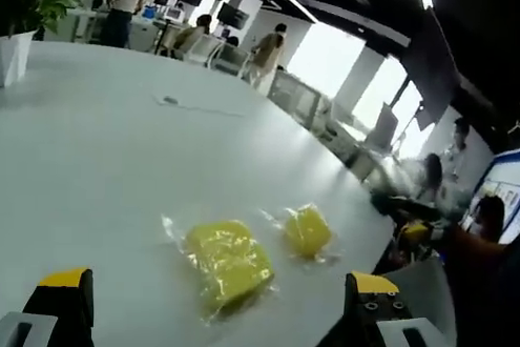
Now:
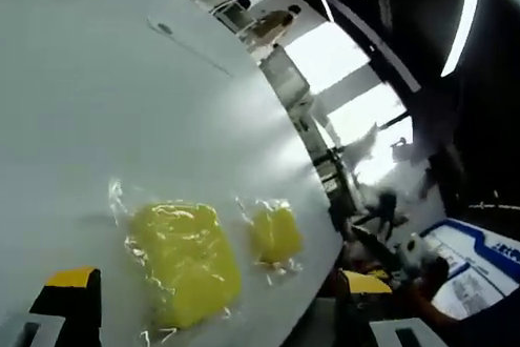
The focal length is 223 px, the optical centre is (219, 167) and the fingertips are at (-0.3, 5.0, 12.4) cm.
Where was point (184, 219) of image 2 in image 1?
[220, 231]
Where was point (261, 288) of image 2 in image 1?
[299, 275]
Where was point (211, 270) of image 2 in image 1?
[247, 261]
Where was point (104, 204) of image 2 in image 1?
[163, 234]
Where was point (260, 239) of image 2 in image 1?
[290, 238]
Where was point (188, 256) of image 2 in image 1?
[227, 253]
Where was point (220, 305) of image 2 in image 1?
[257, 283]
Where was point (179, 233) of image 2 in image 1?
[217, 242]
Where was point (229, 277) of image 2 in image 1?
[262, 264]
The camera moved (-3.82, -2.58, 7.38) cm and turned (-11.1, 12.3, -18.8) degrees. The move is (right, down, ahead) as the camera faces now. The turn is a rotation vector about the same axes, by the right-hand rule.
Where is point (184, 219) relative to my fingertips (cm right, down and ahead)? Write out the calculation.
Match in image 1: (220, 231)
Lens distortion: small
Corrected for the turn = (220, 231) rotated by (11.1, -12.3, 18.8) degrees = (159, 177)
Disparity in y = 177 - 219 = -42 px
Pixels from centre = 177 - 167 = 10 px
Depth = (focal length * move down - pixels from centre * move ahead) / disparity = (223 * (-2.58) - 10 * 7.38) / (-42) = (-575.34 - 73.8) / (-42) = -649.14 / (-42) = 15.5 cm
Right of the camera = (x - centre x) * depth / focal length = (184 - 219) * 15.5 / 223 = -2.4 cm
Down from the camera = (y - centre y) * depth / focal length = (219 - 167) * 15.5 / 223 = 3.6 cm
Offset = (right, down, depth) - fingertips = (-2.4, 3.6, 15.5) - (-0.3, 5.0, 12.4) = (-2.1, -1.4, 3.1) cm
If I closed now, would that point be between the fingertips? no
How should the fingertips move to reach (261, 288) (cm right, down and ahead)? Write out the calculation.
Match in image 1: (299, 275)
Lens distortion: too large to triangulate
Depth ~ 24.4 cm
Right of the camera ~ 5.2 cm
Down from the camera ~ 15.0 cm
Offset = (right, down, depth) - fingertips = (5.2, 15.0, 24.4) - (-0.3, 5.0, 12.4) = (5.5, 10.0, 12.0) cm
If I closed now, would that point be between the fingertips? no
